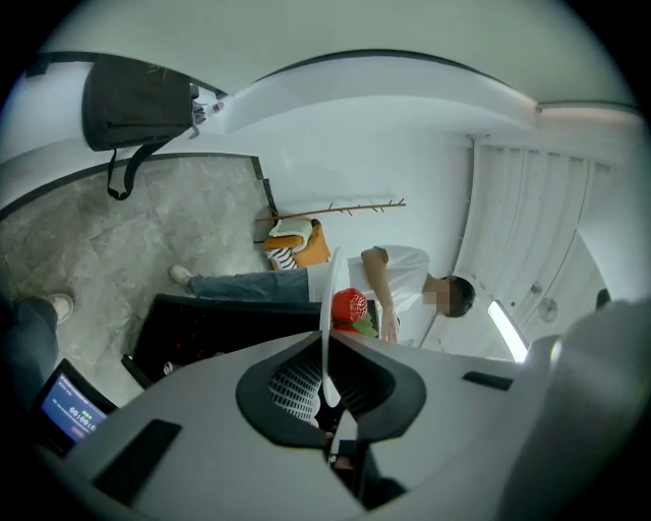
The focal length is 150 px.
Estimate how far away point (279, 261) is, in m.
1.452
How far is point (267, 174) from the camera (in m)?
1.640
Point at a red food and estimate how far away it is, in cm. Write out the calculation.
Pixel: (349, 302)
Edge pixels: (349, 288), (349, 323)
Size in pixels = 323 - 288 = 35 px
Real size: about 3.0 cm
Depth = focal length * real size / size in pixels = 150 * 3.0 / 35 = 12.9 cm
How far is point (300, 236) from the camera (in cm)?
140.3
